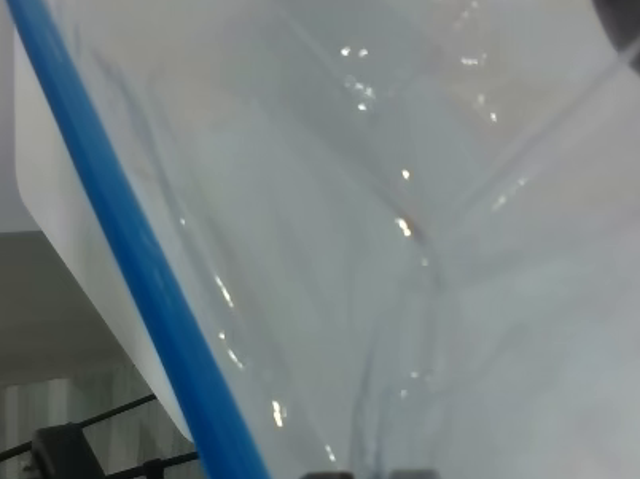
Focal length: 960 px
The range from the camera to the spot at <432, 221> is three hundred forty-seven millimetres.
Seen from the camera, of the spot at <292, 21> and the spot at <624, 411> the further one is the spot at <292, 21>.
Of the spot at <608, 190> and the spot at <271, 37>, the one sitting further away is the spot at <271, 37>.
